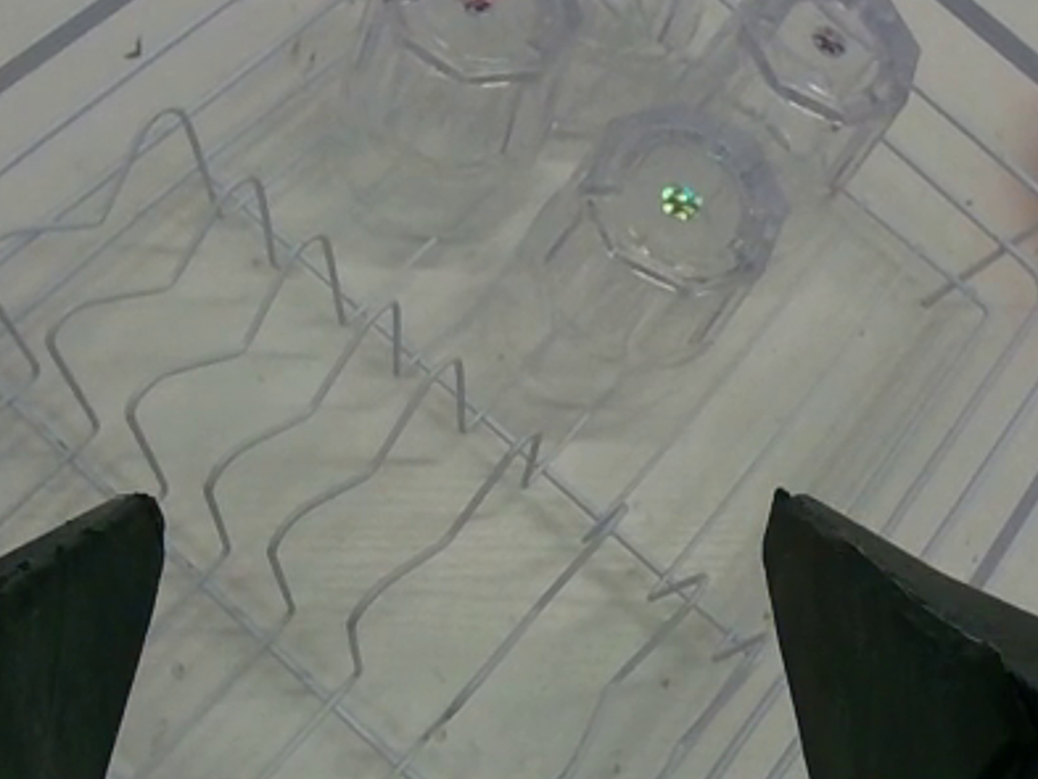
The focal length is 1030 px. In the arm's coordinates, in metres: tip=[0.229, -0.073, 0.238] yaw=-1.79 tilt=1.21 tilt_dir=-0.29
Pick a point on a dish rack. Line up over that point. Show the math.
Dish rack: at (455, 756)
Spot straight below the gripper: (348, 695)
Offset right in the image: about 0.038 m
Offset up in the image: about -0.020 m
Image right, in the arm's axes = (cos(yaw), sin(yaw)) = (cos(-1.79), sin(-1.79)) = (-0.217, -0.976)
Image up, in the arm's axes = (-sin(yaw), cos(yaw)) = (0.976, -0.217)
Move = offset right * image right + offset up * image up = 0.038 * (-0.217, -0.976) + (-0.020) * (0.976, -0.217) = (-0.028, -0.033) m
New position = tip + move = (0.229, -0.073) + (-0.028, -0.033) = (0.201, -0.106) m
Length of the move = sqrt((-0.028)^2 + (-0.033)^2) = 0.043 m
Already lined up (within 0.02 m)? 0.043 >= 0.02, so no
